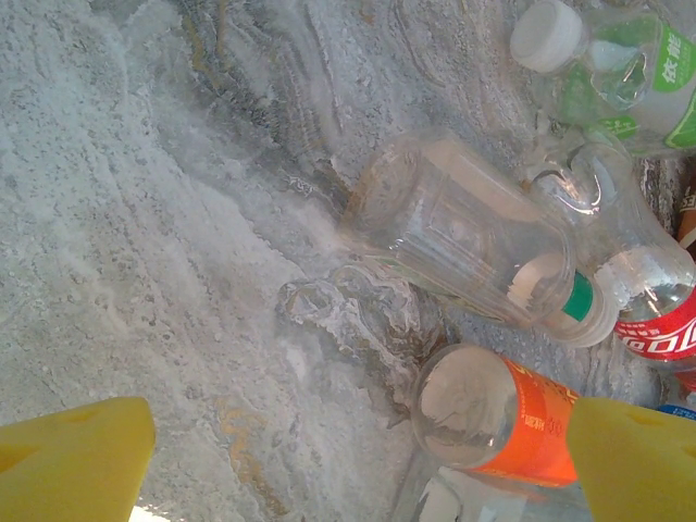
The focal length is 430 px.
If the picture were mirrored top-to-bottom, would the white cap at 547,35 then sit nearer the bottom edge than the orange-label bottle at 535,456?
yes

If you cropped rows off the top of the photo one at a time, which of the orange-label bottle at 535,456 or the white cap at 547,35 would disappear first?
the white cap

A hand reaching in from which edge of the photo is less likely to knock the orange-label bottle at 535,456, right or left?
left

